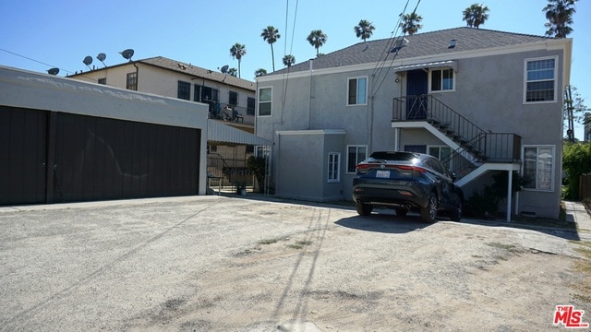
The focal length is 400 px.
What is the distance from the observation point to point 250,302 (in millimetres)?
4246

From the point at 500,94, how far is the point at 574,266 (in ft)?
35.6

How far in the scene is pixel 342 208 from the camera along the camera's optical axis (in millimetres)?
14219

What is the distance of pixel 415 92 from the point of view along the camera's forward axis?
1764 cm

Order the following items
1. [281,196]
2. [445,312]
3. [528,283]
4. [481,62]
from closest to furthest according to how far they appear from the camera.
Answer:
[445,312]
[528,283]
[481,62]
[281,196]

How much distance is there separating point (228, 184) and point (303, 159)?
8.31 metres

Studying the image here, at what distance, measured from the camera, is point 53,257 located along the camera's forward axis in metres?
5.60

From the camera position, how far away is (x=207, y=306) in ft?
13.4

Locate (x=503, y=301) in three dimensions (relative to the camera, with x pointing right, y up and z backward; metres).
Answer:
(2.38, -1.55, -4.52)

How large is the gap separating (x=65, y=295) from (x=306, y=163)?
49.9 ft

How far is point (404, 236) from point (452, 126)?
33.3ft

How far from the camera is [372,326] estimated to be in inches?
147

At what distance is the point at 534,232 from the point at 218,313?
879 centimetres

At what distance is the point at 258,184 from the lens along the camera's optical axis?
71.9 feet

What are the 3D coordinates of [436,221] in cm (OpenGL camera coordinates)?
(372, -148, -1045)

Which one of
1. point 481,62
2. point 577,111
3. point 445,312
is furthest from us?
point 577,111

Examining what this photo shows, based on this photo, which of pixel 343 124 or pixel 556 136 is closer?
pixel 556 136

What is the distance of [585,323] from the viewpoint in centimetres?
397

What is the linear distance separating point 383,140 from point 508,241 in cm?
1053

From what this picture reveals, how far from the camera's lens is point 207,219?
955 cm

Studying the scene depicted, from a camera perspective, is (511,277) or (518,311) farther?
(511,277)

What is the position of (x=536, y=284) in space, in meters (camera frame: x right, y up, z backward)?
(3.20, -1.57, -5.23)

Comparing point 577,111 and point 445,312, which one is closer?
point 445,312
